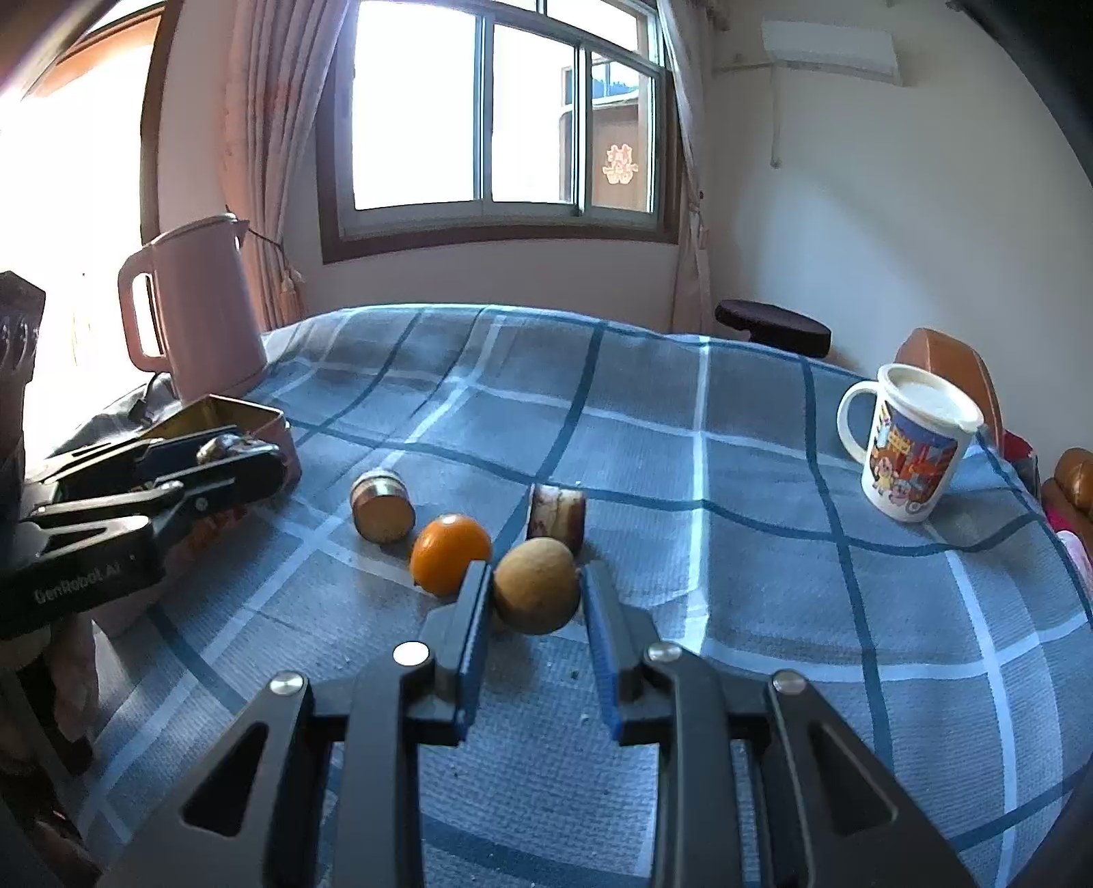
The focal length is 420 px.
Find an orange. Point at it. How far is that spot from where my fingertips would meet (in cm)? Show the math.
Where the fingertips would meet: pixel (537, 582), depth ~ 12.9 cm
Orange: pixel (451, 554), depth ~ 18.3 cm
Ahead = object depth - fingertip depth = 18.3 - 12.9 = 5.4 cm
Right of the fingertips ~ -3.8 cm
Down from the fingertips ~ 0.2 cm
Straight-line distance = sqrt(ahead**2 + right**2 + down**2) = sqrt(5.4**2 + (-3.8)**2 + 0.2**2) = 6.6 cm
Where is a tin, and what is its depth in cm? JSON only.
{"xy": [226, 417], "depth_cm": 30.4}
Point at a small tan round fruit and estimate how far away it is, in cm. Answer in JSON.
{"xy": [537, 595], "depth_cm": 10.6}
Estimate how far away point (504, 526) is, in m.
0.24
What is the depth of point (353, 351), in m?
0.43
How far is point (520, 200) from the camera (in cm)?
142.9
